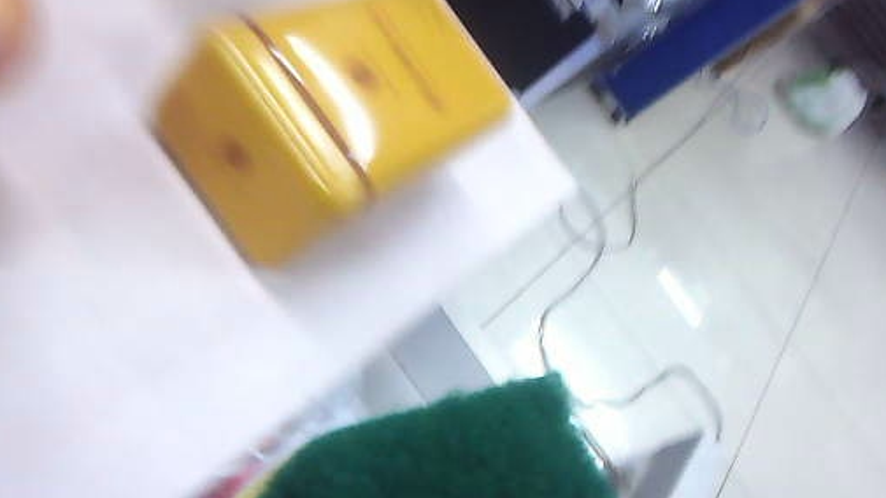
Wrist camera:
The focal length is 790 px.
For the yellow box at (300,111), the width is 8 centimetres.
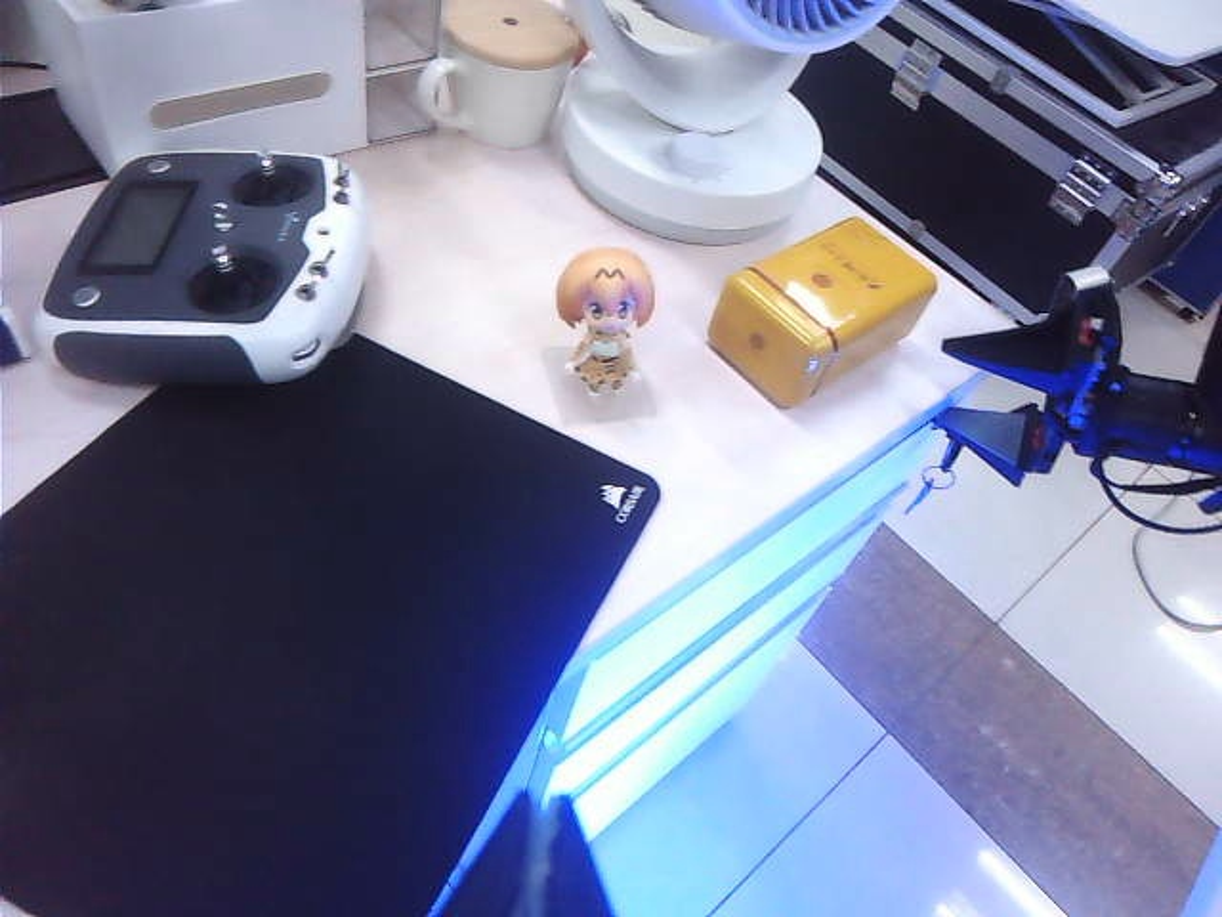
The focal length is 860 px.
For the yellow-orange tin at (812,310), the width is 9 centimetres.
